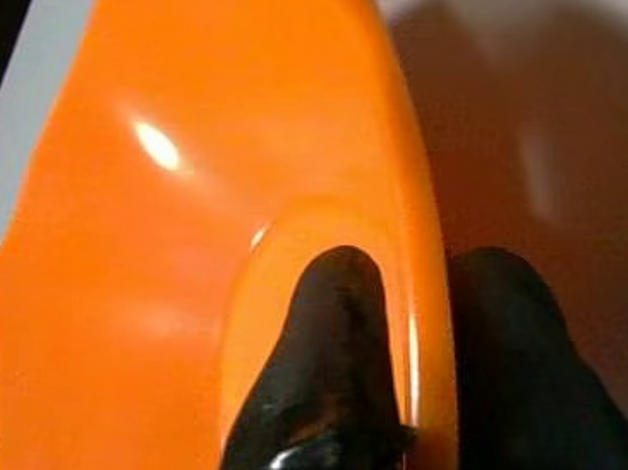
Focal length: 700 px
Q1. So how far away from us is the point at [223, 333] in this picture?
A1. It's about 19.8 centimetres away.

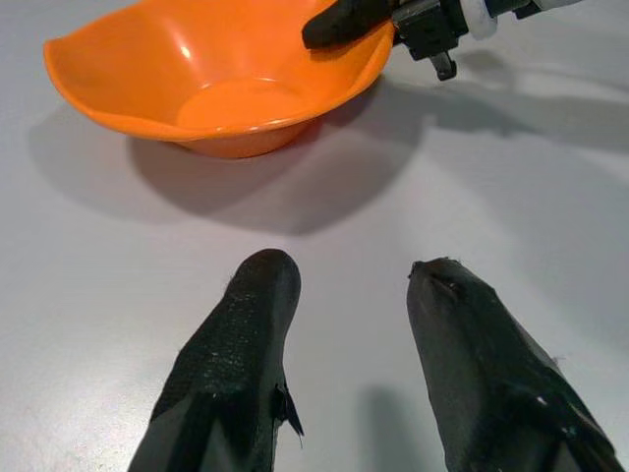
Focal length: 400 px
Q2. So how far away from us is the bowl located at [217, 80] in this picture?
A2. It's about 29.9 centimetres away.

